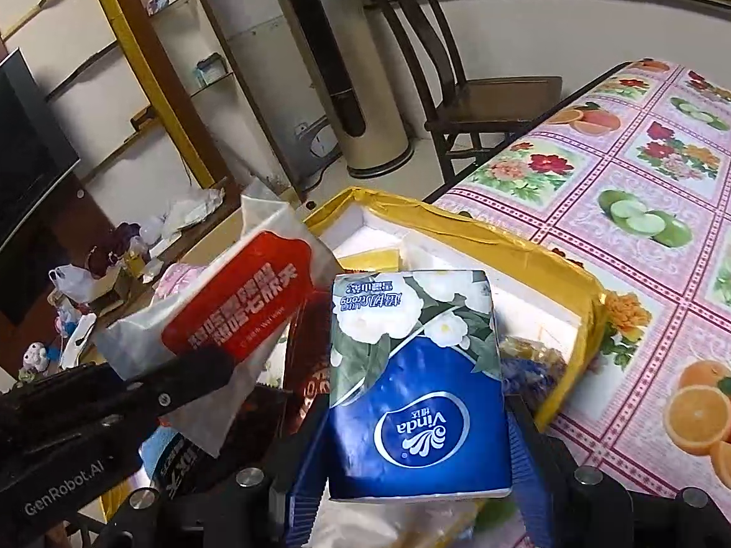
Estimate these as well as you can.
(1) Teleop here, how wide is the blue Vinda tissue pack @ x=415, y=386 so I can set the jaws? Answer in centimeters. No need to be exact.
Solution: 5 centimeters
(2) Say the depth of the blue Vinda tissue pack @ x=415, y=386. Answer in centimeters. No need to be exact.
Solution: 11 centimeters
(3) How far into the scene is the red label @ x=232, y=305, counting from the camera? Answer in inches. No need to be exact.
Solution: 6 inches
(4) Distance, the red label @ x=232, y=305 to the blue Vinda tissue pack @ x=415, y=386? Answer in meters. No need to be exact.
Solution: 0.09 meters
